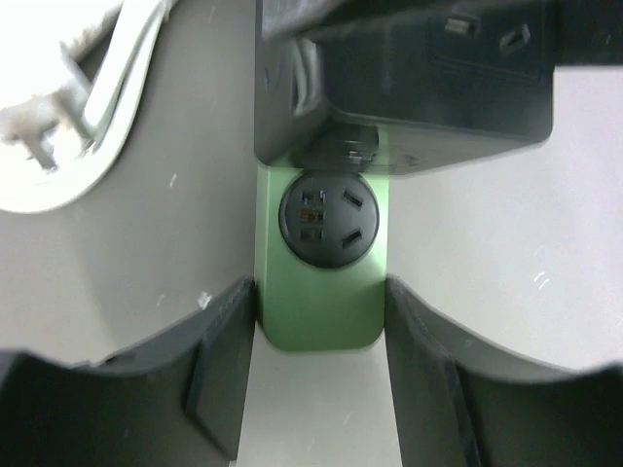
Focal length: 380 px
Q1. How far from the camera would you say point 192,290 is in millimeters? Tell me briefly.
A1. Looks like 155 mm.

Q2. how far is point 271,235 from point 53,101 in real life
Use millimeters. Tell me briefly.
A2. 84 mm or so.

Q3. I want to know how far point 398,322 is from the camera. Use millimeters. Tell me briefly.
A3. It's roughly 107 mm from the lens.

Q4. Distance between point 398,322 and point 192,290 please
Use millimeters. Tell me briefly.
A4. About 88 mm.

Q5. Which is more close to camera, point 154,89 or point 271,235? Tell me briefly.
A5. Point 271,235 is closer to the camera.

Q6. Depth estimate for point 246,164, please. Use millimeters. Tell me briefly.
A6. Roughly 169 mm from the viewpoint.

